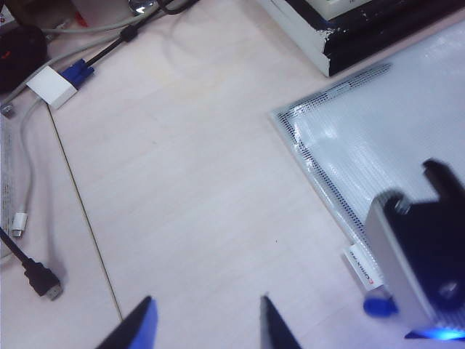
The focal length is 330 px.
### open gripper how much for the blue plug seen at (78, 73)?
35 mm

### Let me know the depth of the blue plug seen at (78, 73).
444 mm

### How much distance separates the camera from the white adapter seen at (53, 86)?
435 mm

